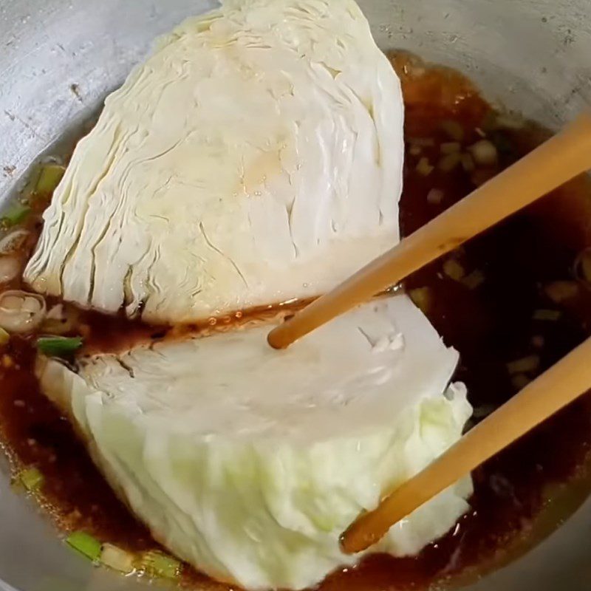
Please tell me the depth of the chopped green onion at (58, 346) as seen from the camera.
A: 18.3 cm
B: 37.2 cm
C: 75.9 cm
B: 37.2 cm
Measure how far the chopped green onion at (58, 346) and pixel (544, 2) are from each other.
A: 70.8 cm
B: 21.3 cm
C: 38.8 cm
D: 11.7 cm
B: 21.3 cm
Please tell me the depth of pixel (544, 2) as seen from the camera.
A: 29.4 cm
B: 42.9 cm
B: 42.9 cm
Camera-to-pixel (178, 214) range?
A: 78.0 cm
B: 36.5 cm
B: 36.5 cm
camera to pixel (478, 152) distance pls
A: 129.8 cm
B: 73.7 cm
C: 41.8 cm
C: 41.8 cm
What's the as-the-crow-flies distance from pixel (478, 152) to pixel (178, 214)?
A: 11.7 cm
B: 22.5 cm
A: 11.7 cm
